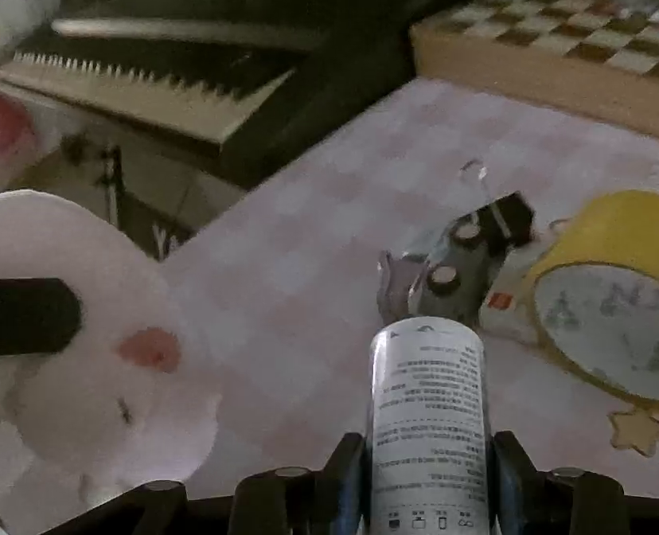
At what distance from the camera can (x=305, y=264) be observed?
348 millimetres

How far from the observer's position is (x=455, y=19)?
0.47 meters

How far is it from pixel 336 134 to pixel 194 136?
0.433ft

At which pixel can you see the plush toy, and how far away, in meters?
(89, 404), 0.136 meters

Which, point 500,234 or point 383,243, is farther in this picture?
point 383,243

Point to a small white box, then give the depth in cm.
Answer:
[506, 302], 28.0 cm

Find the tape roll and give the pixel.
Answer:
(638, 295)

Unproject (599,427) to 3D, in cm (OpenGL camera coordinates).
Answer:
(11.2, -6.7, -22.5)

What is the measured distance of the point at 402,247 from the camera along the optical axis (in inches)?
13.30

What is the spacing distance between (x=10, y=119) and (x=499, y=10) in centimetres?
228.5

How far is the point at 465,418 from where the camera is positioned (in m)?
0.12

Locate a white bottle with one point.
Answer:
(429, 437)

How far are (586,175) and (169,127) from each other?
1.202ft

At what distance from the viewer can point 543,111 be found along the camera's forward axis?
1.359ft

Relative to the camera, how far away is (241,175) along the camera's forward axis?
0.46 m

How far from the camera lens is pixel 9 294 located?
11.9 cm

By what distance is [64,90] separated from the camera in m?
0.73

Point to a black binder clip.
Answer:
[503,217]

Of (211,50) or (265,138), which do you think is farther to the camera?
(211,50)

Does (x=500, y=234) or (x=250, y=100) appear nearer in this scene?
(x=500, y=234)

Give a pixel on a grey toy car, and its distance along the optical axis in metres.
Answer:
(438, 269), 0.257 metres

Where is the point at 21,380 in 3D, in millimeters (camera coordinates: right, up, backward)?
(-75, -25, -128)

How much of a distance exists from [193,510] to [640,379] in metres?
0.22
